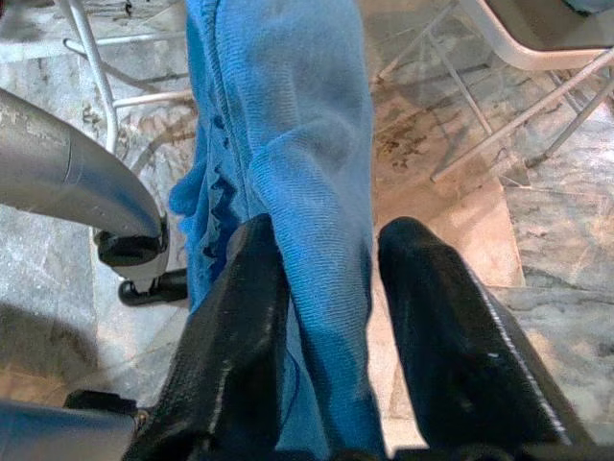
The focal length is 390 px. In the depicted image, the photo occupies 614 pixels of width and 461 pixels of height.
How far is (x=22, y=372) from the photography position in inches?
29.77

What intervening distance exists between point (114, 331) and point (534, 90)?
4.602ft

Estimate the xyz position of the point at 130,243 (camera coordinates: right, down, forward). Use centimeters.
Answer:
(-23.4, 2.1, 51.7)

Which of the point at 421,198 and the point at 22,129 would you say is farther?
the point at 421,198

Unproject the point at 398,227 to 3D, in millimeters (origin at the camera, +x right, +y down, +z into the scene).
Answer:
(23, 0, 97)

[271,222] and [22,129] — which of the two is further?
[22,129]

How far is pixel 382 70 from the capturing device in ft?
4.045

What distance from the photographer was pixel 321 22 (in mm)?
101

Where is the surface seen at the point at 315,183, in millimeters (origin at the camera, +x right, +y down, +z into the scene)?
(2, -9, 84)

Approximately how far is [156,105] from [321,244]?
3.673 feet

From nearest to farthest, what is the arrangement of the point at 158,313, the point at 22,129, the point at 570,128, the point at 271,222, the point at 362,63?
the point at 271,222 → the point at 362,63 → the point at 22,129 → the point at 158,313 → the point at 570,128

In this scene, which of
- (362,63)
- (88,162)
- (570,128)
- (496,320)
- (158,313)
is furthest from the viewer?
(570,128)

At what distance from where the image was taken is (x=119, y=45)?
1.137m

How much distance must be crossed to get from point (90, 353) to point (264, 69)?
857mm

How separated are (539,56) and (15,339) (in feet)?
3.849

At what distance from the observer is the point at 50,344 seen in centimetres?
78.0

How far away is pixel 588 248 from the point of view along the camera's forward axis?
102.8 centimetres

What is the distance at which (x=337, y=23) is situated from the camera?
0.351ft

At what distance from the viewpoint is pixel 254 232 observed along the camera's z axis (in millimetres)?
84

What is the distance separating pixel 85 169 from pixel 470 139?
1050mm

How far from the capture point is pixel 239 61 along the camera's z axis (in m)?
0.090

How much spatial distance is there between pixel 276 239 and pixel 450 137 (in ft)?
3.850

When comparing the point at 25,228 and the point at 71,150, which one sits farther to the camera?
the point at 25,228
